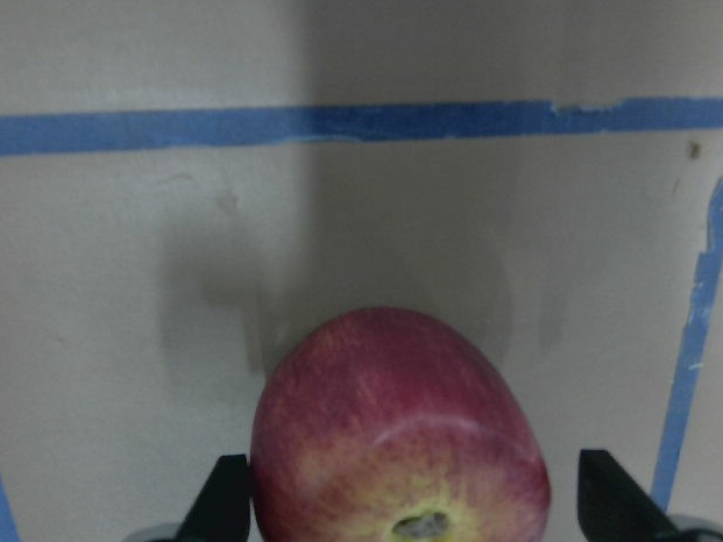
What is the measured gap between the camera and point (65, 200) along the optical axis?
14.2cm

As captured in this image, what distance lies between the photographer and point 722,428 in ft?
0.690

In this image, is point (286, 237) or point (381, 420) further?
point (286, 237)

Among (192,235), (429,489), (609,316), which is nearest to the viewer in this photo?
(429,489)

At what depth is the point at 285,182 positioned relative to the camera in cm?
14.9

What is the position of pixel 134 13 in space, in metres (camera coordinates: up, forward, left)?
(0.062, 0.130, 0.054)

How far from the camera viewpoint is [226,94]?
0.139 meters

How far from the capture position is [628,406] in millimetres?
198

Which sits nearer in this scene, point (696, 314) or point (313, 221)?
point (313, 221)

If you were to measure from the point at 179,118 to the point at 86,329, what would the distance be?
0.217ft

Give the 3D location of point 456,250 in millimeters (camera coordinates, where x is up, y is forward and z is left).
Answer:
(6, 165, -29)

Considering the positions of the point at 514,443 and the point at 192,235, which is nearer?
the point at 514,443

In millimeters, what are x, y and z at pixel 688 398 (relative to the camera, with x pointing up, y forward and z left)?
(-48, 202, -123)

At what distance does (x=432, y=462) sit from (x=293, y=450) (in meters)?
0.032

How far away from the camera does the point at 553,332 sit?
181mm

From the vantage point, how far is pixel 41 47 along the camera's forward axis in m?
0.129

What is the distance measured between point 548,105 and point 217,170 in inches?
3.73

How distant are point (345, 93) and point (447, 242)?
5.3 cm

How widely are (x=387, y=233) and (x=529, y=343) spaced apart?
0.211ft

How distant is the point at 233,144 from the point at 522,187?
0.276ft

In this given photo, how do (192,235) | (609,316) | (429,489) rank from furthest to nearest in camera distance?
1. (609,316)
2. (192,235)
3. (429,489)

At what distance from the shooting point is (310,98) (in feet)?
0.468

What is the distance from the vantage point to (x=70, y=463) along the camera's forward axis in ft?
0.554
